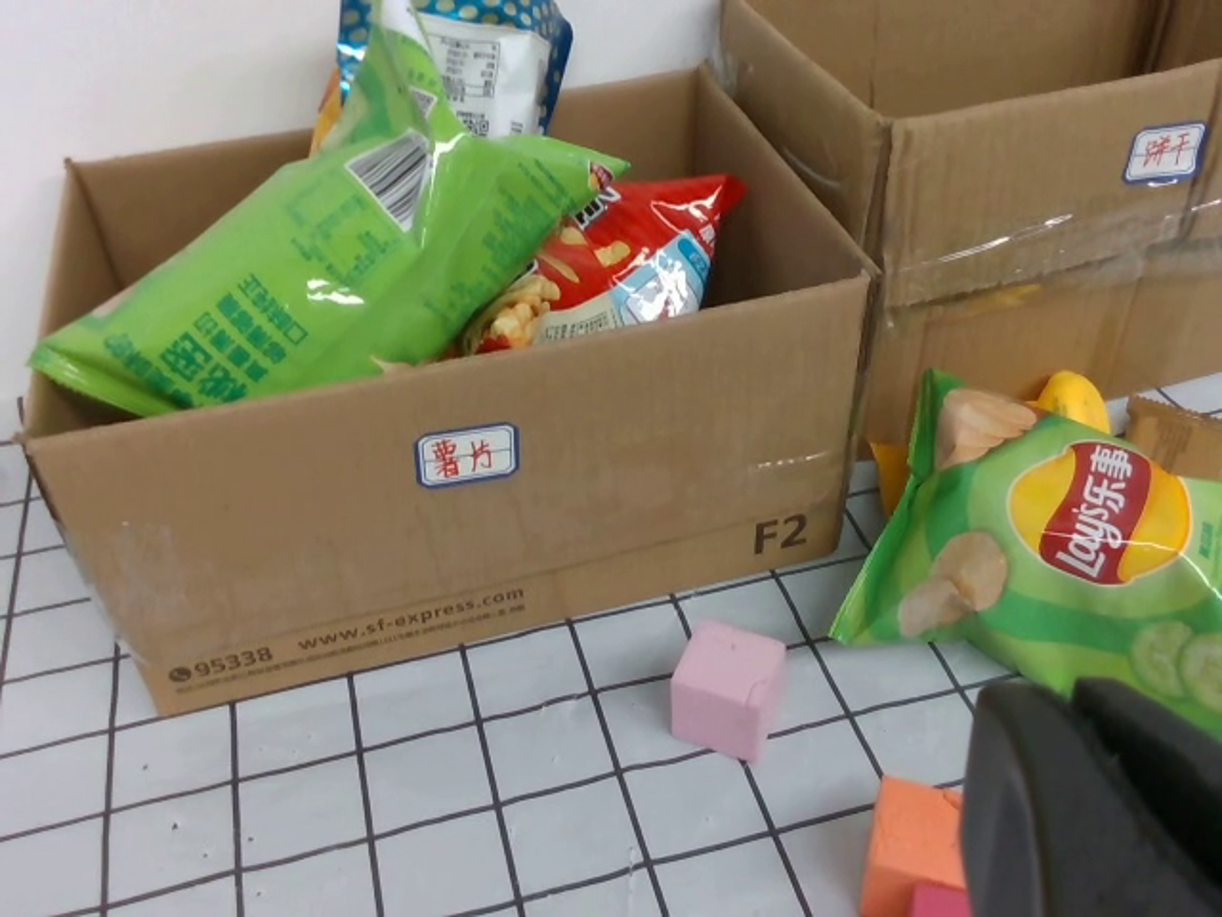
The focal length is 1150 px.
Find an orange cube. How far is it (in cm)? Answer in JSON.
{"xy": [913, 841], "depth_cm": 38.2}
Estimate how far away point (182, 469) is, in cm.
39.2
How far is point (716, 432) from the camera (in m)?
0.454
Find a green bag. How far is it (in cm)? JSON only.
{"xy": [354, 266], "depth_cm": 40.0}
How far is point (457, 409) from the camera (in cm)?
40.8
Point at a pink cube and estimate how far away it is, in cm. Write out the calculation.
Pixel: (728, 677)
Edge pixels: (707, 746), (745, 631)
Span in pixels = √((745 − 707)² + (746 − 631)²) = 121 px
Actual span ≈ 4.7 cm
Distance from the camera = focal length × actual span / span in pixels = 1150 × 4.7 / 121 = 44.7 cm
